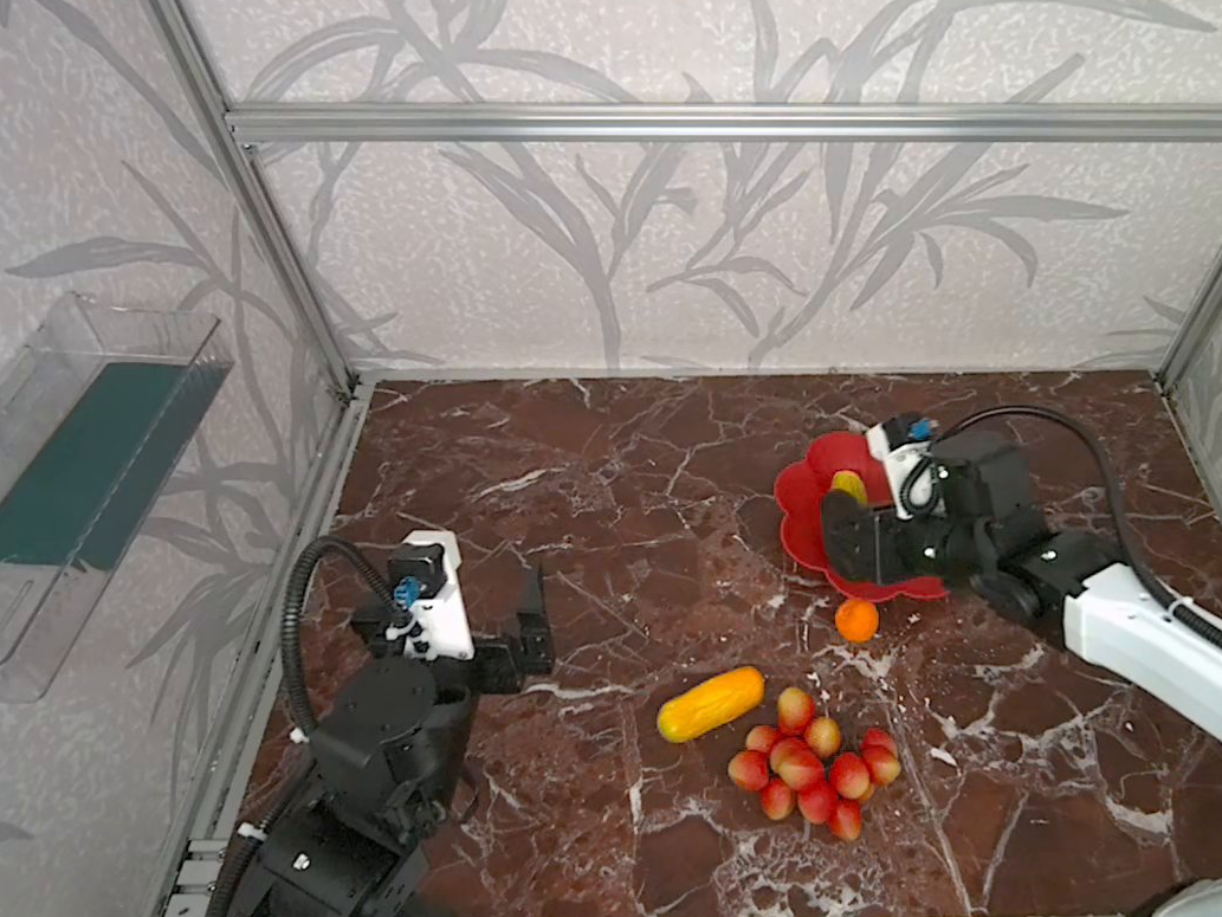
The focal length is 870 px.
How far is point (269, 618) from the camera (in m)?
1.044
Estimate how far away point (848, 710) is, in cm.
91.9
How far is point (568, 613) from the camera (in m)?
0.999
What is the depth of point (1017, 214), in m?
1.090
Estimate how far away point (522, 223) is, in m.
1.086
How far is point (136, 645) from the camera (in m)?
0.855
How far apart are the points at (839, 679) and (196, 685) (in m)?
0.699
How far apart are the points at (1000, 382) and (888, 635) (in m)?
0.446
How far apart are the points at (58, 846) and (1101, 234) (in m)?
1.283
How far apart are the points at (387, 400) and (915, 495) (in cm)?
79.3
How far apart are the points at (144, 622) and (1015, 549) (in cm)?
82.9
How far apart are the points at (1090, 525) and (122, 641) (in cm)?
106.3
